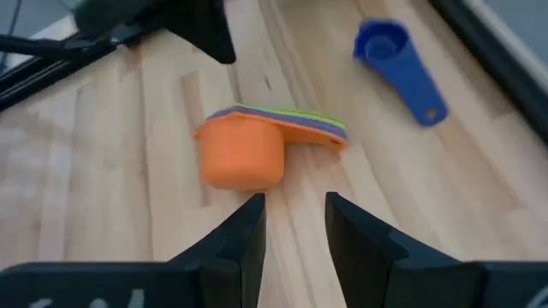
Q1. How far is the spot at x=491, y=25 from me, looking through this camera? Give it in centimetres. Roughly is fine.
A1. The depth is 27 cm.

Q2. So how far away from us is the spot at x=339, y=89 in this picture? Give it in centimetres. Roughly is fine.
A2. Close to 31 cm.

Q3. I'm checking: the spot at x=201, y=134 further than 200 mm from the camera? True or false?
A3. true

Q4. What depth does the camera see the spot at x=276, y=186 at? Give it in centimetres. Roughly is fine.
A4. I'd estimate 29 cm.

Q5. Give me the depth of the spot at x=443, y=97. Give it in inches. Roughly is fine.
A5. About 11 in from the camera.

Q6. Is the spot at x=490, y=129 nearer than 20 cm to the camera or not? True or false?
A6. false

